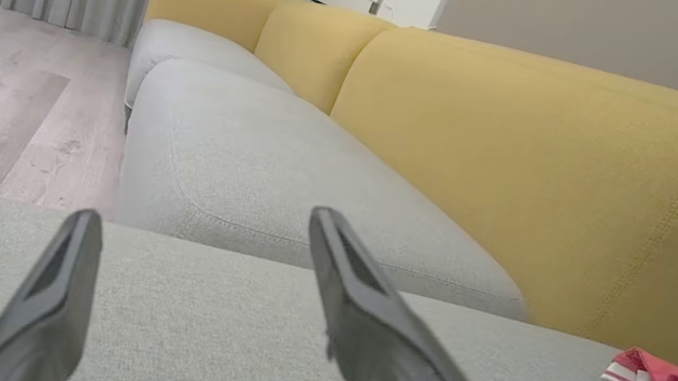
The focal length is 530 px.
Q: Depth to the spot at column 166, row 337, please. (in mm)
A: Around 290 mm.
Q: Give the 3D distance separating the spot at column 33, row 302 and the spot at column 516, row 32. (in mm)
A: Estimated: 1685 mm.
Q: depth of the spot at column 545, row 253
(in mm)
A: Roughly 899 mm.
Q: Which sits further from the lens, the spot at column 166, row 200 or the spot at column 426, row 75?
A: The spot at column 426, row 75 is farther.
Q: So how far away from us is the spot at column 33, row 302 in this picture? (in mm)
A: Close to 72 mm.
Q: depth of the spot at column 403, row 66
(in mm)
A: I'd say 1458 mm.
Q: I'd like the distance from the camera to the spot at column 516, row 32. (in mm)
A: About 1608 mm from the camera.
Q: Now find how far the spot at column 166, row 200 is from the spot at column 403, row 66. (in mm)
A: It comes to 963 mm.
